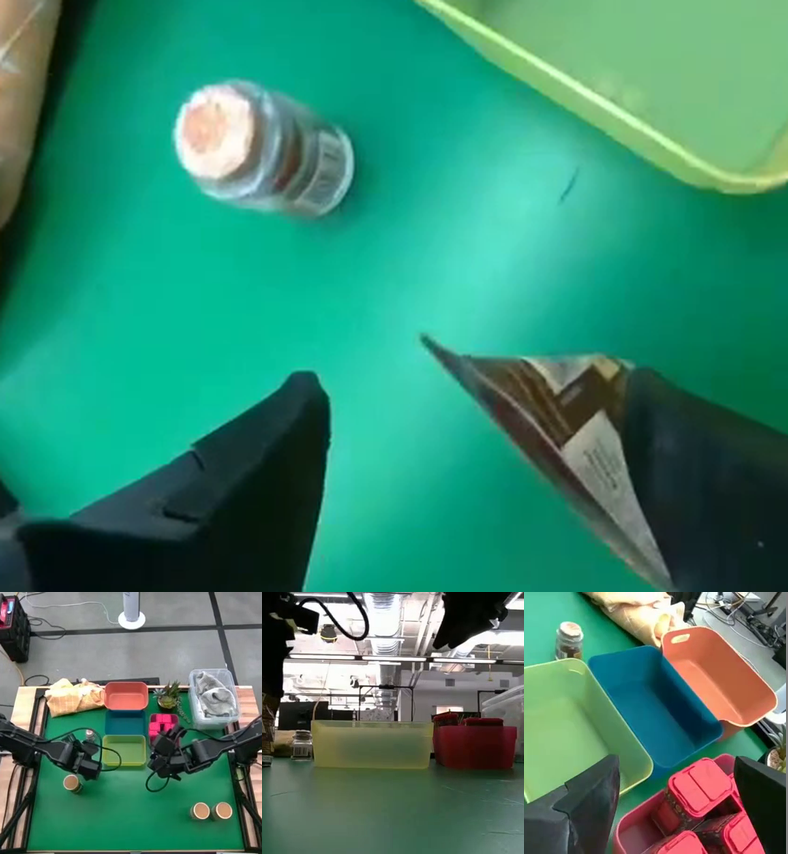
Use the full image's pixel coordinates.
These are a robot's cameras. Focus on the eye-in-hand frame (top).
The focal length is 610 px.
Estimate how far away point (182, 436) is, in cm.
29.2
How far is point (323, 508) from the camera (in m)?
0.267
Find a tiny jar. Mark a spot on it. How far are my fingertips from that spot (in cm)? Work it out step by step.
Where the fingertips would meet: at (473, 405), depth ≈ 11.0 cm
Tiny jar: at (261, 147), depth ≈ 20.4 cm
Ahead = object depth − fingertip depth = 20.4 − 11.0 = 9.4 cm
Right of the fingertips ≈ -6.2 cm
Down from the fingertips ≈ -7.0 cm
Total distance = √(ahead² + right² + down²) = √(9.4² + (-6.2)² + (-7.0)²) = 13.3 cm
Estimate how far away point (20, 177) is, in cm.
31.2
